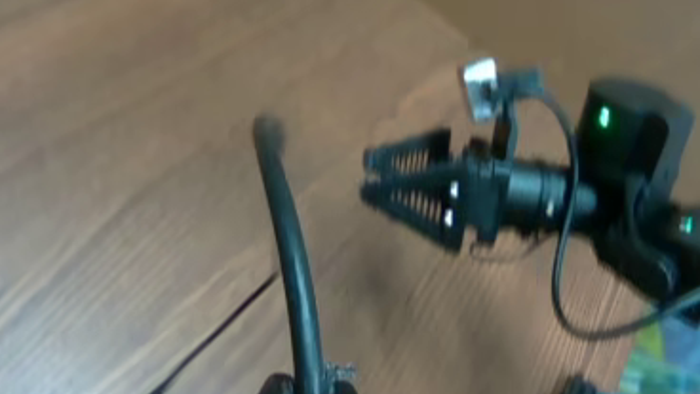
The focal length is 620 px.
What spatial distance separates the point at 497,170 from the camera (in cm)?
44.9

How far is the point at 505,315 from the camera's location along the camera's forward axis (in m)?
0.750

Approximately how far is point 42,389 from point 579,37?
836 millimetres

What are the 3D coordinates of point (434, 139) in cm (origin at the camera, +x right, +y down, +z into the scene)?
(7.2, -4.9, 54.0)

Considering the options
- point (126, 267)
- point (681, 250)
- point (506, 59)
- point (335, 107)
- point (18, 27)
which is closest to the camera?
point (681, 250)

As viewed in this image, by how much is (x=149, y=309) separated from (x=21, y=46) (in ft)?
1.121

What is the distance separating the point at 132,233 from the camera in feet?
1.994

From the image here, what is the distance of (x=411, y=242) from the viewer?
751 mm

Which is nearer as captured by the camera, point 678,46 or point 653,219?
point 653,219

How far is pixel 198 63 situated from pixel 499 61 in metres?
0.509

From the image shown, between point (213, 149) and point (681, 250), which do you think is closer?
point (681, 250)

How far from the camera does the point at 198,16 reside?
2.650 ft

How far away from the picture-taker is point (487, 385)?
0.688 metres

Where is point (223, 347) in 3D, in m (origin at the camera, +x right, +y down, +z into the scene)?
(-0.121, 0.143, 0.586)

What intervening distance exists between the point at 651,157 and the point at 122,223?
47.2cm

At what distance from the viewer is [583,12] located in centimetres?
91.0

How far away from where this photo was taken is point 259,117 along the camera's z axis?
2.480 ft

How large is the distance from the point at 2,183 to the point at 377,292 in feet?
1.314

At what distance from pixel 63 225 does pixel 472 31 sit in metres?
0.713

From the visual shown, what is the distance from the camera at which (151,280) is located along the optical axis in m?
0.590

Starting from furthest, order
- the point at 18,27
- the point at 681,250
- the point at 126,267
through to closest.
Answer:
the point at 18,27 → the point at 126,267 → the point at 681,250

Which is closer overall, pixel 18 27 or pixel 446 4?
pixel 18 27

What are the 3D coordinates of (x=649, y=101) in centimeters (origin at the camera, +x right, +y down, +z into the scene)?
(21.3, -6.8, 44.9)
